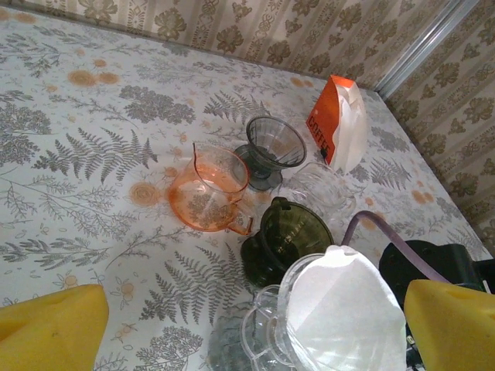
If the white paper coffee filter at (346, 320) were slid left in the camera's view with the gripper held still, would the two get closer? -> yes
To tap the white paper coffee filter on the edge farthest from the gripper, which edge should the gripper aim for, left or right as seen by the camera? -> right
